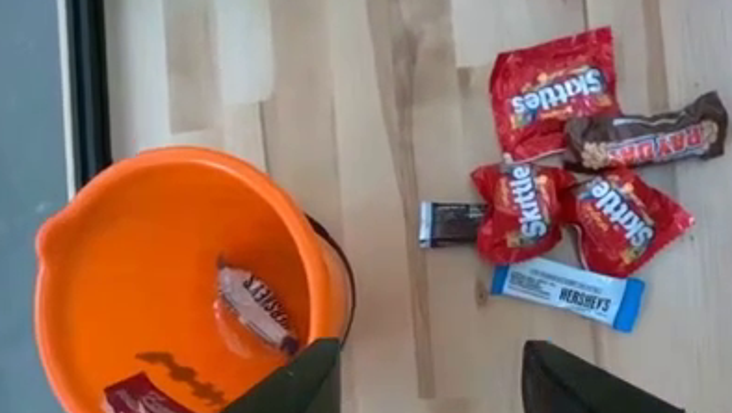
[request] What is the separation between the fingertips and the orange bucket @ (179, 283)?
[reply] About 32.8 cm.
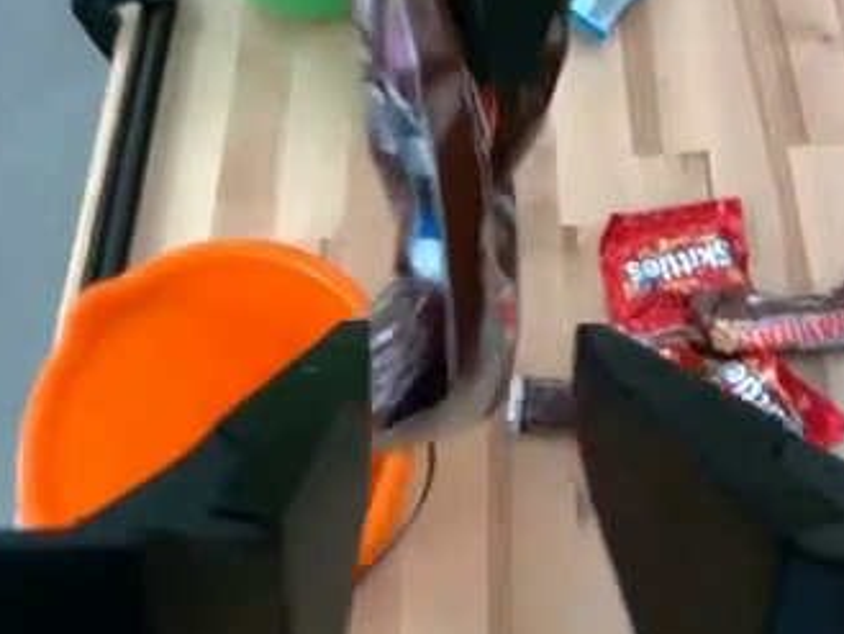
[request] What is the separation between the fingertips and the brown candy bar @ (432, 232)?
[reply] About 1.8 cm.
